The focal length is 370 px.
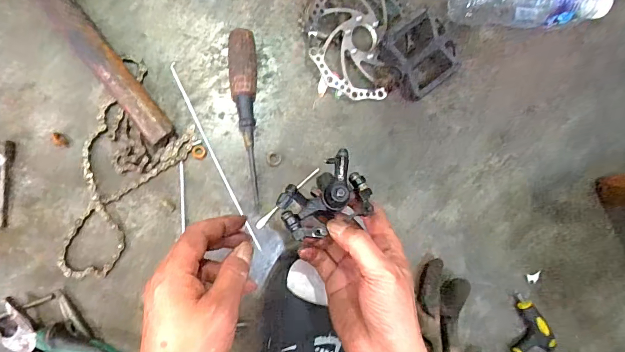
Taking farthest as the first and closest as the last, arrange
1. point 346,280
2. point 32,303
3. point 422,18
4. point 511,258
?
point 511,258
point 422,18
point 32,303
point 346,280

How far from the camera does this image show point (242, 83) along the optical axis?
42.3 cm

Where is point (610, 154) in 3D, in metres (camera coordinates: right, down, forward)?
(0.422, -0.030, 0.548)

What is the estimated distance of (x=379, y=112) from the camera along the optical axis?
19.09 inches

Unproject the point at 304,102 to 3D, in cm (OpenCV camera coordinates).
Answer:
(-1.2, -9.2, 47.0)

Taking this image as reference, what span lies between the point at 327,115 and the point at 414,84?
0.115m

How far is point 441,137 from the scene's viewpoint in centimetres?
50.9

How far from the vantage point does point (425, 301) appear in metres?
0.477

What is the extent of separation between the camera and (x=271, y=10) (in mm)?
464

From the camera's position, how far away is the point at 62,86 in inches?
16.11

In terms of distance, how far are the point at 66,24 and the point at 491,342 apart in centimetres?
66.4

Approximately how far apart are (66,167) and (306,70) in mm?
307

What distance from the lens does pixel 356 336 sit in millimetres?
306

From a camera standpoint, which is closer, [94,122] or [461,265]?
[94,122]

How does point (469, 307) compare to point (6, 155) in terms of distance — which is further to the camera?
point (469, 307)

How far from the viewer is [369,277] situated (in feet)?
0.973

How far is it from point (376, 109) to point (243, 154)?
0.182 meters

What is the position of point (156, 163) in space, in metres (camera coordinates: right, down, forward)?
(-0.183, -0.014, 0.421)

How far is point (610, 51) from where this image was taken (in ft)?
1.845

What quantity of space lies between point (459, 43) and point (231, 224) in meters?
0.403

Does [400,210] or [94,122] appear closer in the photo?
[94,122]

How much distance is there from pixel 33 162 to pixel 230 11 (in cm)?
28.9

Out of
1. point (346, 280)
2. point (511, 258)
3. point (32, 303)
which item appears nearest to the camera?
point (346, 280)
